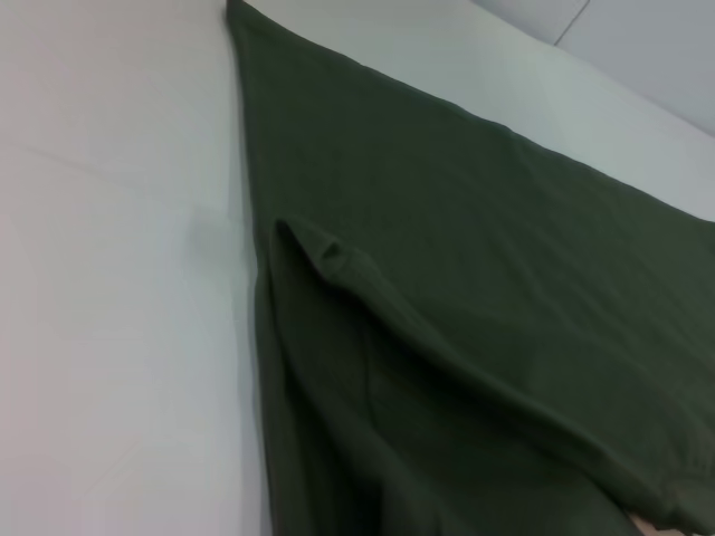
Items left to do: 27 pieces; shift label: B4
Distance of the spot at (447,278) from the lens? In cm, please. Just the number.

35

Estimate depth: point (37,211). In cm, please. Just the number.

24

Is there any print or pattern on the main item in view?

No, it looks plain

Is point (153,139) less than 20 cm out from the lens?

No

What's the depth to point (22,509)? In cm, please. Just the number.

17

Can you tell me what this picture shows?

A dark green piece of fabric, partly folded over on itself, lies on a smooth white surface.

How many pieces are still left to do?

27 pieces

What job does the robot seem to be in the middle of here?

Folding or spreading out cloth

